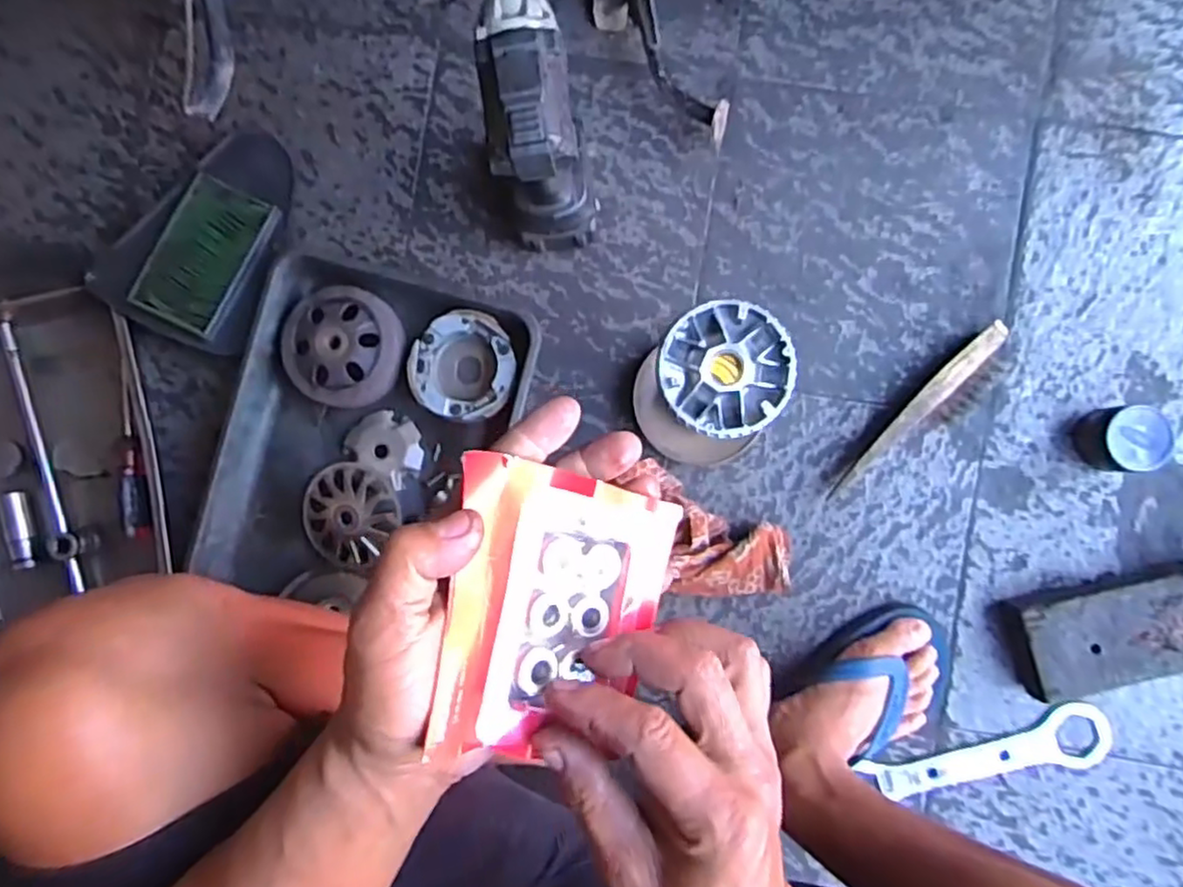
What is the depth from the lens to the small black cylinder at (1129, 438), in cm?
64.4
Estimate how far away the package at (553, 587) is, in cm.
29.8
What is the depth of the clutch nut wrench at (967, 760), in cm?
66.6
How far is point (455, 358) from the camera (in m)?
0.666
